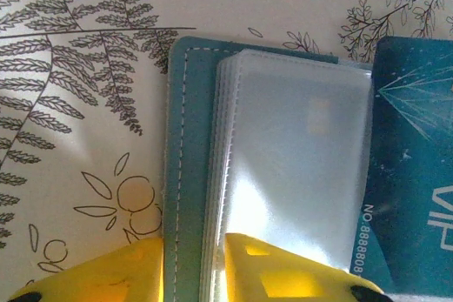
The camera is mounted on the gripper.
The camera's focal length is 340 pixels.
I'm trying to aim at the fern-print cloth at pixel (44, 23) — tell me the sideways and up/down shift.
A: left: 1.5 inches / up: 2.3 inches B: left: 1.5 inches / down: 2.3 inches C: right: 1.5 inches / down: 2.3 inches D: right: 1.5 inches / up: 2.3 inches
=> A
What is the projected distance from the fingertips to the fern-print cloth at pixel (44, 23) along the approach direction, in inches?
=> 0.7 inches
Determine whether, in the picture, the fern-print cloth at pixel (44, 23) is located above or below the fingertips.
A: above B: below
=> A
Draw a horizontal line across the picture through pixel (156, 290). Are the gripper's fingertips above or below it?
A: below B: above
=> B
